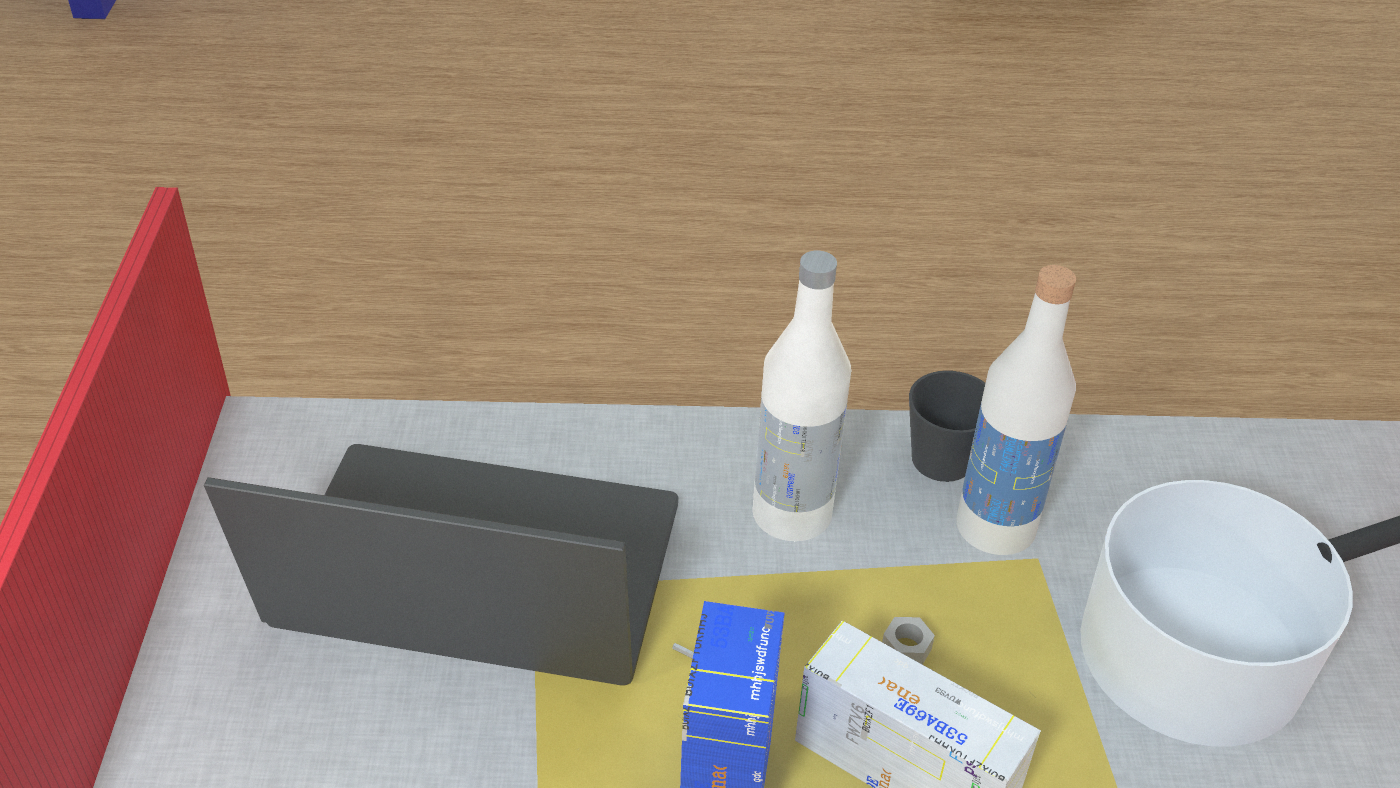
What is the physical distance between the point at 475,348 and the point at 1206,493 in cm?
145.4

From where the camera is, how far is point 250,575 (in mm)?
1235

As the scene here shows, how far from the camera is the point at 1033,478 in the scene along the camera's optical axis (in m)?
1.320

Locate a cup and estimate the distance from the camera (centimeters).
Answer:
[947, 410], 147.6 centimeters

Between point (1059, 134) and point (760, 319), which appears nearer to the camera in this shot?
point (760, 319)

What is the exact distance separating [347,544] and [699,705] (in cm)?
31.7

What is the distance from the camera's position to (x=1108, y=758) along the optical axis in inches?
48.39

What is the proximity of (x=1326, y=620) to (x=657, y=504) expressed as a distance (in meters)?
0.594

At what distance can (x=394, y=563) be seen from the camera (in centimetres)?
117.8

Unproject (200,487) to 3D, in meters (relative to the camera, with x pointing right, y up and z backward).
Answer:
(-0.476, -0.089, -1.421)

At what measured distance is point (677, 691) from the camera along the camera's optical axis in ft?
4.150

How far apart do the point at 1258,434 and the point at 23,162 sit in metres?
2.344

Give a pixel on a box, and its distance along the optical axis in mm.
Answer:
[905, 721], 1128 mm

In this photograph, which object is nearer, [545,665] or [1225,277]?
[545,665]

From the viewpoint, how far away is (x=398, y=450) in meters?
1.447

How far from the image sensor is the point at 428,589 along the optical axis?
1.200 m

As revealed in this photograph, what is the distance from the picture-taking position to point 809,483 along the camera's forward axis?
4.397ft

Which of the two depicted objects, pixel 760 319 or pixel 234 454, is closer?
pixel 234 454

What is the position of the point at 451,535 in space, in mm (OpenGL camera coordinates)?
(-189, -107, -1131)
